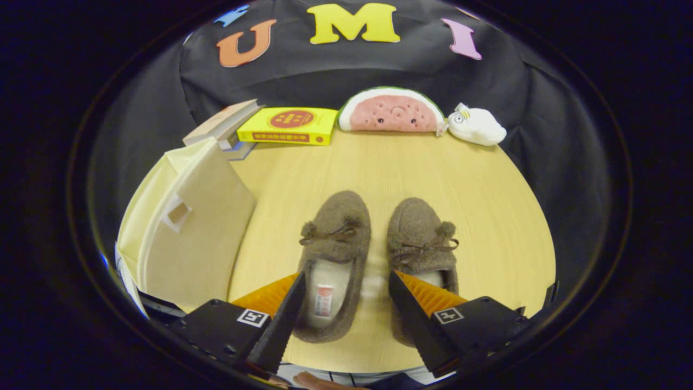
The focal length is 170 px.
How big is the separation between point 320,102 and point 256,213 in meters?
0.615

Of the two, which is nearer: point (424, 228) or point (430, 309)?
point (430, 309)

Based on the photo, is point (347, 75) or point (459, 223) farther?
point (347, 75)

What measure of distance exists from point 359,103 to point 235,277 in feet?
1.649

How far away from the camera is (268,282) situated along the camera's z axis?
0.196 meters

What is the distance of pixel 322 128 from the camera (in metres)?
0.406

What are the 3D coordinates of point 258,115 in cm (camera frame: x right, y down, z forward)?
(-30.2, -30.8, 44.4)

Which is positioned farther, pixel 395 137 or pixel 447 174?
pixel 395 137

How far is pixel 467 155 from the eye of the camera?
1.303ft

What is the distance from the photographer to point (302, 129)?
1.286 ft

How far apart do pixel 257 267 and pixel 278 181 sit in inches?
7.77

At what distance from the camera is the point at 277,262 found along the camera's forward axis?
0.218 m

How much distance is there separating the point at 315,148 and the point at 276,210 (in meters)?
0.211

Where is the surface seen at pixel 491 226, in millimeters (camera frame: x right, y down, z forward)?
(261, 61, 242)

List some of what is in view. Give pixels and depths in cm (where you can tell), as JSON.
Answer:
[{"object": "cream fabric storage box", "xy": [187, 227]}, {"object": "yellow book", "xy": [289, 125], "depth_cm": 40.2}, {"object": "small white plush", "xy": [476, 125], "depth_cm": 35.5}, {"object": "watermelon-slice plush", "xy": [391, 111], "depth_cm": 38.6}]

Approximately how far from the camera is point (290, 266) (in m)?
0.214

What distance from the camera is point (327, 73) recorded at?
52.0 centimetres

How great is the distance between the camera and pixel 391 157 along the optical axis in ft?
1.238
